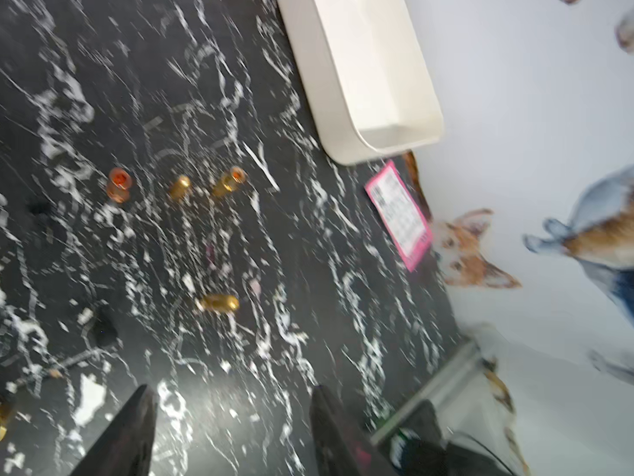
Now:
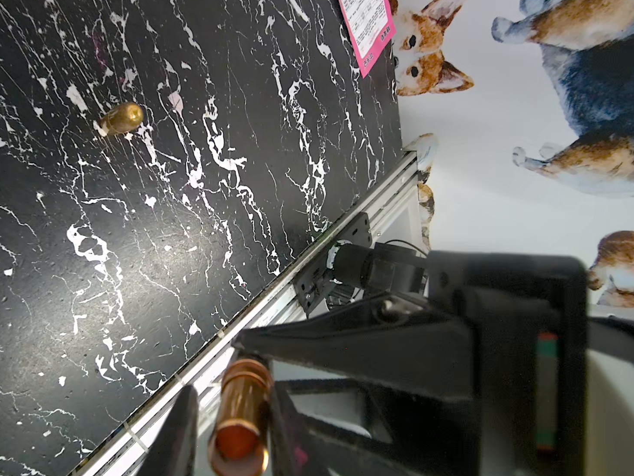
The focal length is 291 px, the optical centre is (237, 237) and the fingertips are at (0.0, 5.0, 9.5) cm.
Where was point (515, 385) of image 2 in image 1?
out of view
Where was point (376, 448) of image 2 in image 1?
out of view
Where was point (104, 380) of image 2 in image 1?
out of view
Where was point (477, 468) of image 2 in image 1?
out of view
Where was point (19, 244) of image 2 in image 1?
[123, 392]
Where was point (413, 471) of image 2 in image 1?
out of view
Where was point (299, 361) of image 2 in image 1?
out of view
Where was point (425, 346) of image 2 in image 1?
out of view
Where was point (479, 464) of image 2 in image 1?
out of view
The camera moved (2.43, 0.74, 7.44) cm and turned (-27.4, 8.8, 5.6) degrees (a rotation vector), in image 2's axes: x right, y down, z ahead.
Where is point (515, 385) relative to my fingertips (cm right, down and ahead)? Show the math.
In image 1: out of view, so can't triangulate
Estimated depth ≈ 7.5 cm
Right of the camera ≈ 7.2 cm
Down from the camera ≈ 3.6 cm
From the fingertips = (right, down, depth) - fingertips = (7.2, 3.6, 7.5) - (0.0, 5.0, 9.5) = (7.2, -1.4, -2.0) cm
Between the fingers? no
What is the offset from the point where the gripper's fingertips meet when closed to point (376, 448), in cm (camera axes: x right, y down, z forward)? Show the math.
In image 1: out of view, so can't triangulate
Estimated depth ≈ 9.7 cm
Right of the camera ≈ 4.6 cm
Down from the camera ≈ 6.6 cm
From the fingertips = (right, down, depth) - fingertips = (4.6, 6.6, 9.7) - (0.0, 5.0, 9.5) = (4.6, 1.6, 0.2) cm
Between the fingers? maybe
